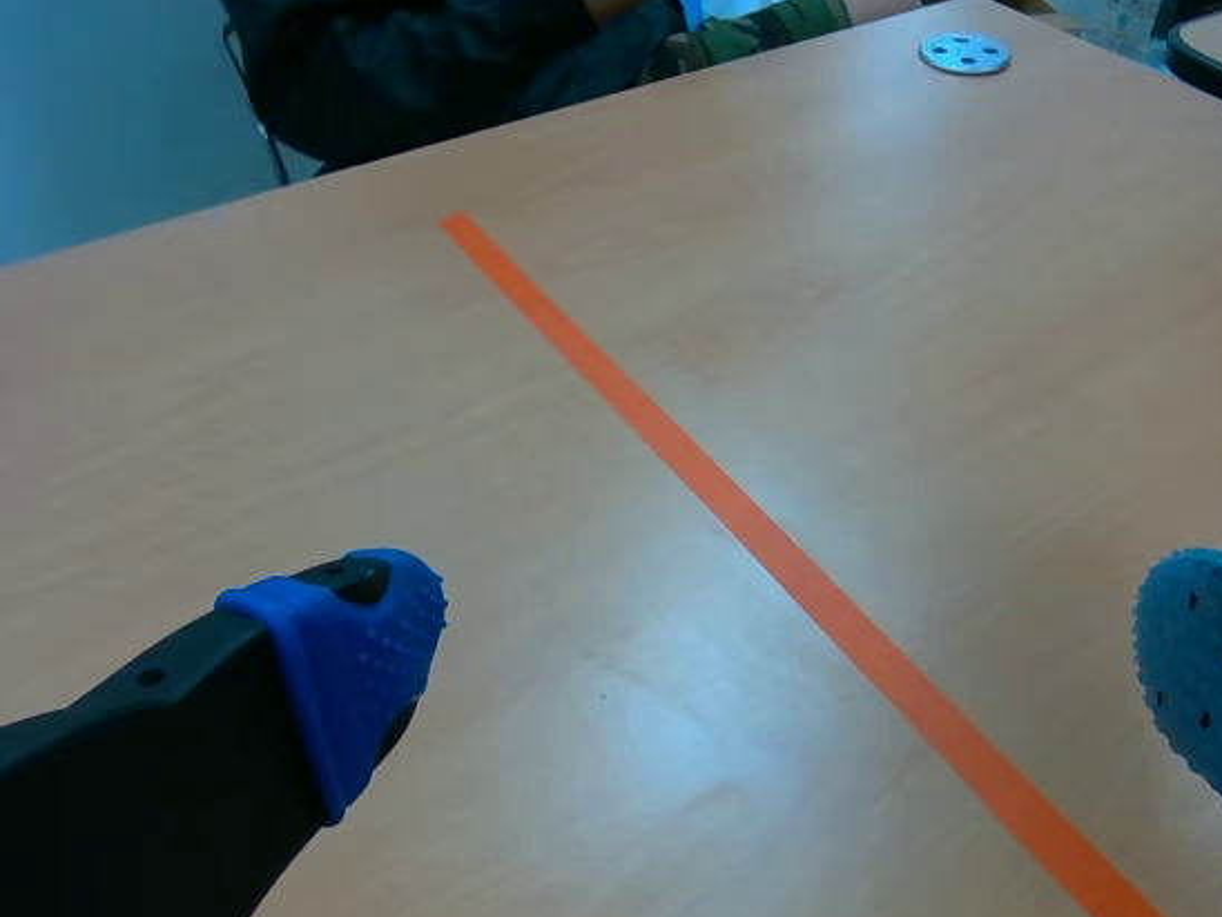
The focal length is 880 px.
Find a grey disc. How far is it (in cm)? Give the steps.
Pixel: (959, 52)
Edge pixels: (922, 54), (1009, 54)
Size in the image = 1009 − 922 = 87 px
Actual size ≈ 7.0 cm
Distance = focal length × actual size / size in the image = 880 × 7.0 / 87 = 70.8 cm
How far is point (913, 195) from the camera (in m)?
0.56
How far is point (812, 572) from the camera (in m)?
0.37
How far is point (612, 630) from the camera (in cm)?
35.4
